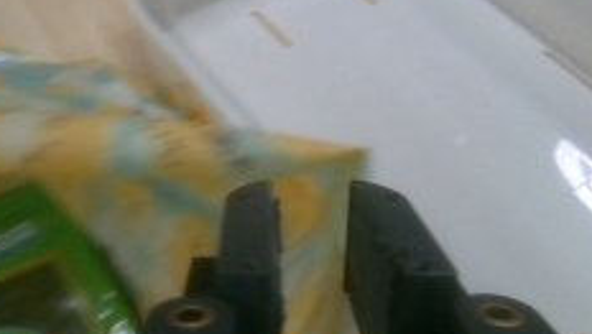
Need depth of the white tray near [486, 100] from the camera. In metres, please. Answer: Roughly 0.303 metres.
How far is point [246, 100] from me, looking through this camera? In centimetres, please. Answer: Roughly 29.0 centimetres.
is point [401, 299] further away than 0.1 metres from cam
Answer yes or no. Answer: No.
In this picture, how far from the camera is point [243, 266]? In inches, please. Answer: Roughly 3.0 inches.
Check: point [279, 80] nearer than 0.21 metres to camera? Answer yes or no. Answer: No.
